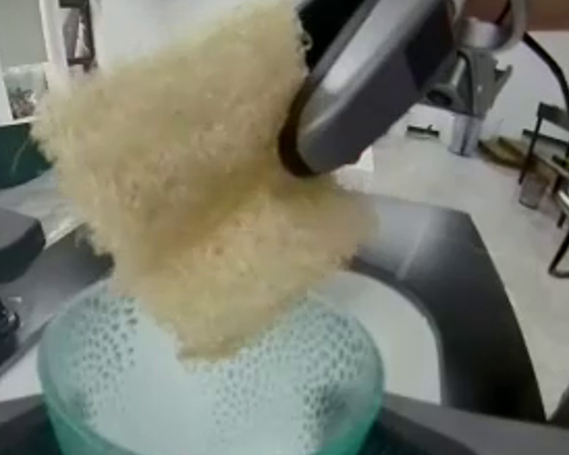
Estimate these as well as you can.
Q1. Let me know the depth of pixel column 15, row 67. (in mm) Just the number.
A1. 2440

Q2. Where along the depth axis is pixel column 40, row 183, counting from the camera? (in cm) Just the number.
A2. 236.0

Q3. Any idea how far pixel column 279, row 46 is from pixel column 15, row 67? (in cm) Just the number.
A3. 412.7

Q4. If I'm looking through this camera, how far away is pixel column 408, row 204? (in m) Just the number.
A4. 0.462

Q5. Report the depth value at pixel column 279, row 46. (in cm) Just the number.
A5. 8.5

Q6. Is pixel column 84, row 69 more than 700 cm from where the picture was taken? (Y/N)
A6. N

